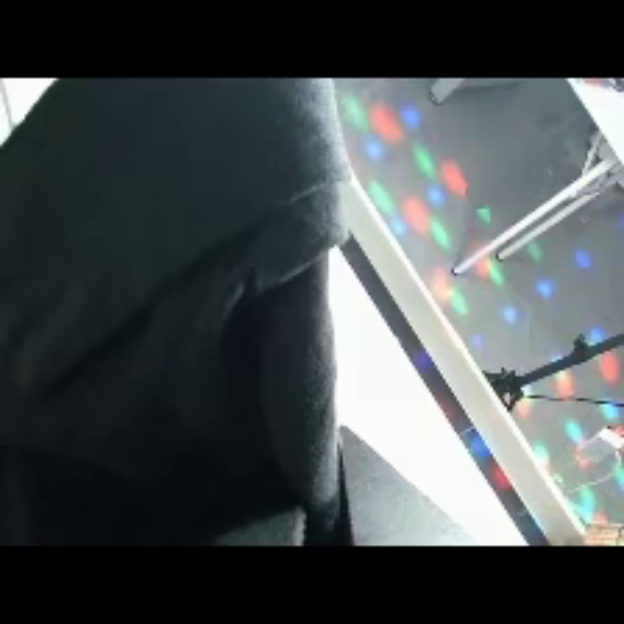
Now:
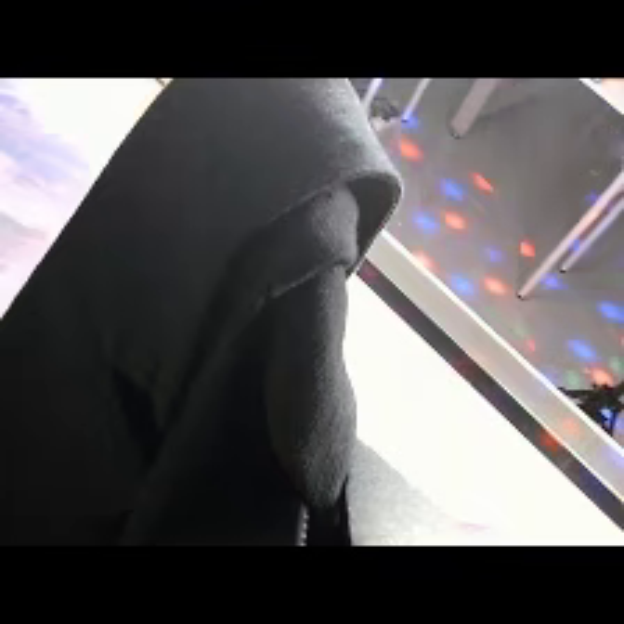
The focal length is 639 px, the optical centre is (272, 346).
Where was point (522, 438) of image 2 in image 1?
[436, 405]
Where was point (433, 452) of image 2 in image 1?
[355, 402]
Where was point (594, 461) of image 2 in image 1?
[493, 437]
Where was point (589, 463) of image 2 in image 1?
[488, 439]
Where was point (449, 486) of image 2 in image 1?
[363, 435]
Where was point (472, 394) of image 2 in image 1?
[401, 355]
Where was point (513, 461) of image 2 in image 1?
[424, 424]
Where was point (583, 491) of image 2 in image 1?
[477, 463]
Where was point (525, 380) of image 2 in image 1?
[451, 352]
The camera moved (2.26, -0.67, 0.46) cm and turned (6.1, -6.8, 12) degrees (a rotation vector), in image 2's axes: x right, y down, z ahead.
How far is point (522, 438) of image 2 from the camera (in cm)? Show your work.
Match in image 1: (436, 405)
Lens distortion: small
With the camera's turn undone = (436, 405) rotated by (-6.1, 6.8, -12) degrees = (539, 432)
Shift in x = 539 - 522 = 17 px
Pixels from centre = 539 - 272 = 267 px
Depth = (focal length * move right - pixels from centre * move ahead) / shift = (639 * 2.26 - 267 * 0.46) / 17 = (1444.14 - 122.82) / 17 = 1321.32 / 17 = 77.7 cm
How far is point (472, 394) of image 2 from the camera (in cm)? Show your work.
Match in image 1: (401, 355)
Lens distortion: small
With the camera's turn undone = (401, 355) rotated by (-6.1, 6.8, -12) degrees = (489, 388)
Shift in x = 489 - 472 = 17 px
Pixels from centre = 489 - 272 = 217 px
Depth = (focal length * move right - pixels from centre * move ahead) / shift = (639 * 2.26 - 217 * 0.46) / 17 = (1444.14 - 99.82) / 17 = 1344.32 / 17 = 79.1 cm
